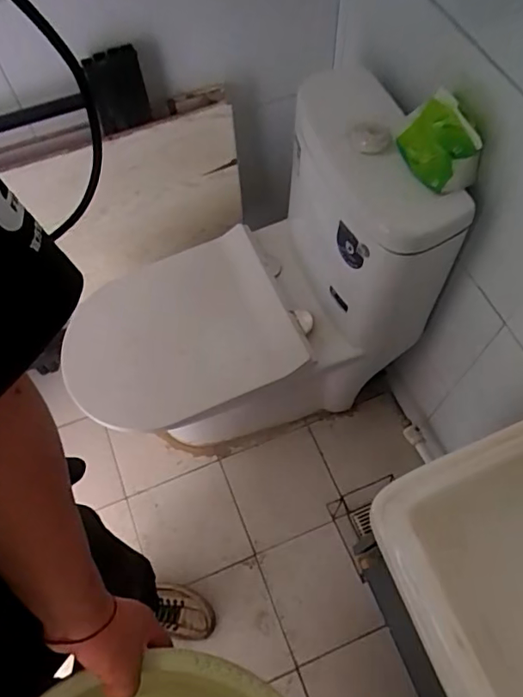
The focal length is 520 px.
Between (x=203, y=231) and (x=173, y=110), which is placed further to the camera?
(x=203, y=231)

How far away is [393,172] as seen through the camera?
830 mm

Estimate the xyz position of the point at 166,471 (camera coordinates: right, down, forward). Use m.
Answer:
(-0.243, 0.316, 1.338)

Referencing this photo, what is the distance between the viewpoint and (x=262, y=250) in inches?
44.52

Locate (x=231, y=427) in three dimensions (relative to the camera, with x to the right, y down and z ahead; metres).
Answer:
(-0.076, 0.200, 1.331)

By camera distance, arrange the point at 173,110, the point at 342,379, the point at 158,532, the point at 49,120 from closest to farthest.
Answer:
the point at 49,120, the point at 173,110, the point at 342,379, the point at 158,532

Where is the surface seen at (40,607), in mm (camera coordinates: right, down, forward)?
(-183, 215, 434)

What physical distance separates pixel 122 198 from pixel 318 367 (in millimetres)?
514

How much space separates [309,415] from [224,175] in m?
0.649

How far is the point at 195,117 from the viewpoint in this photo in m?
0.968

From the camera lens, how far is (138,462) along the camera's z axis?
135.3 cm

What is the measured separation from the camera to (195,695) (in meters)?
0.598

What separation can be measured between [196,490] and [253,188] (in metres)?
0.746

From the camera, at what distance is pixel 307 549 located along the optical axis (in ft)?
4.076

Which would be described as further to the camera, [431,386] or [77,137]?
[431,386]

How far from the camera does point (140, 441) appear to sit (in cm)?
137.0

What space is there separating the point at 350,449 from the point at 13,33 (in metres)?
1.102

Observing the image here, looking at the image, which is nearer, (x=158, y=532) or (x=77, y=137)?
(x=77, y=137)

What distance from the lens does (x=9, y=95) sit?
0.862 metres

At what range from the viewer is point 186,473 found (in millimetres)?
1336

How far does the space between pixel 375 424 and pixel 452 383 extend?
28.5cm

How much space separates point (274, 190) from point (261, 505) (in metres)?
0.753

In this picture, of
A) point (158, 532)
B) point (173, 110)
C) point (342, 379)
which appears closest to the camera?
point (173, 110)
